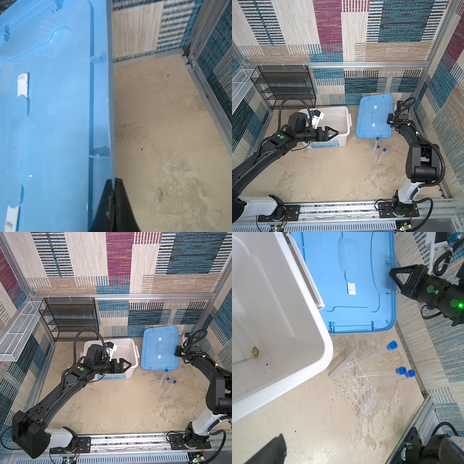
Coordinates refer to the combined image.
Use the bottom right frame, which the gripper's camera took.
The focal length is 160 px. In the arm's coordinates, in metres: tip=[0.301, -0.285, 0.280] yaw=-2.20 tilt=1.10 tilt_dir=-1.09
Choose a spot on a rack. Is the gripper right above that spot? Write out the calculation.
Rack: pixel (355, 390)
Where the gripper would land: (255, 443)
Gap right in the picture ≈ 0.211 m
Gap up in the picture ≈ 0.119 m
Picture right, in the arm's axes = (cos(yaw), sin(yaw)) = (cos(-2.20), sin(-2.20)) = (-0.589, -0.808)
Picture up, in the arm's axes = (-sin(yaw), cos(yaw)) = (0.808, -0.589)
Move = gap right × picture right + gap up × picture up = 0.211 × (-0.589, -0.808) + 0.119 × (0.808, -0.589) = (-0.028, -0.241) m
New position = tip + move = (0.301, -0.285) + (-0.028, -0.241) = (0.273, -0.526) m
Length of the move = √((-0.028)² + (-0.241)²) = 0.243 m
Lined up (within 0.02 m)? 0.243 ≥ 0.02, so no
